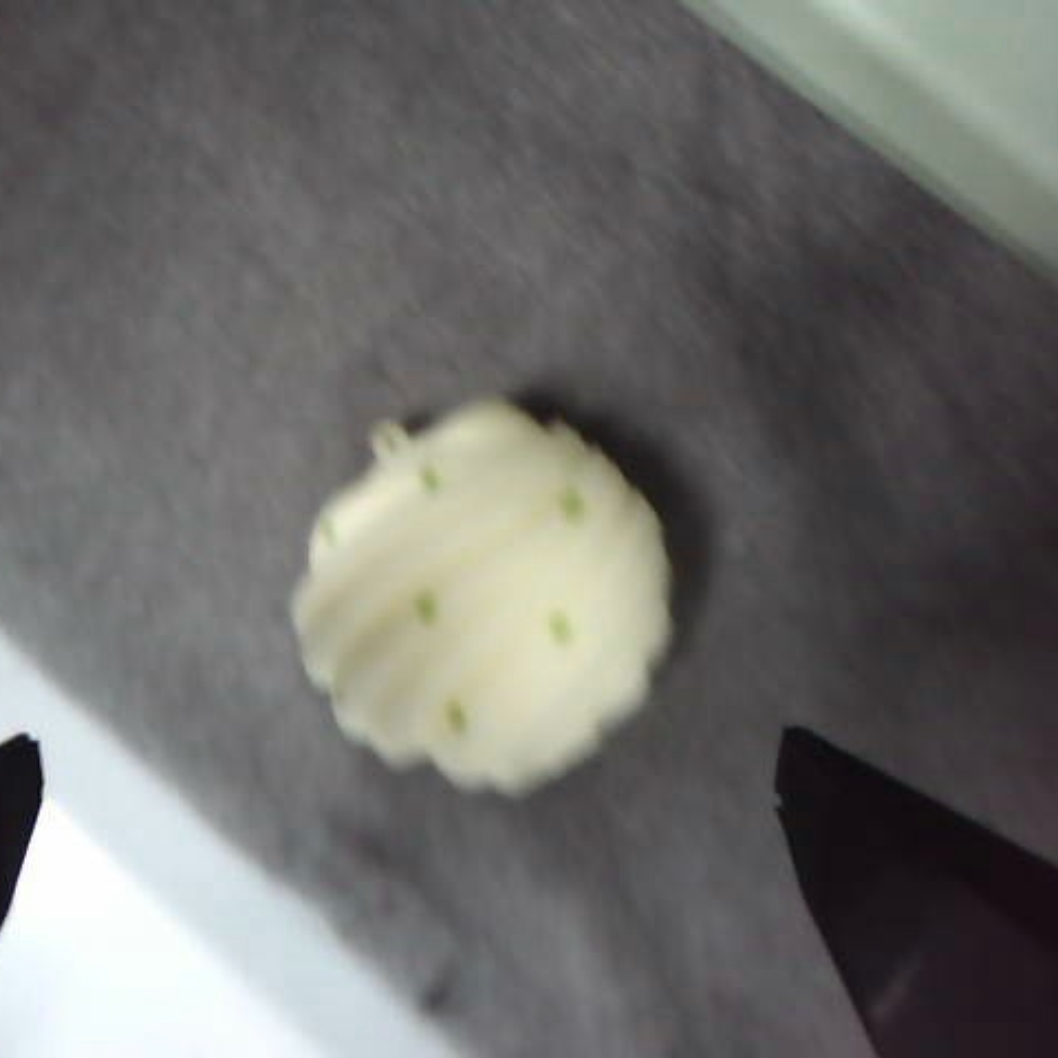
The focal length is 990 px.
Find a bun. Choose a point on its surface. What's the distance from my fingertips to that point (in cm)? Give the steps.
Where the fingertips would meet: pixel (415, 764), depth: about 12.3 cm
Bun: pixel (483, 591), depth: about 14.4 cm
Forward = object depth - fingertip depth = 14.4 - 12.3 = 2.1 cm
Right of the fingertips: about 1.0 cm
Down from the fingertips: about -2.0 cm
Total distance = sqrt(forward^2 + right^2 + down^2) = sqrt(2.1^2 + 1.0^2 + (-2.0)^2) = 3.1 cm
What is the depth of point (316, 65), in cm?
16.8
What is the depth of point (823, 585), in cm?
15.7
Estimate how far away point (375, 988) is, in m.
0.176
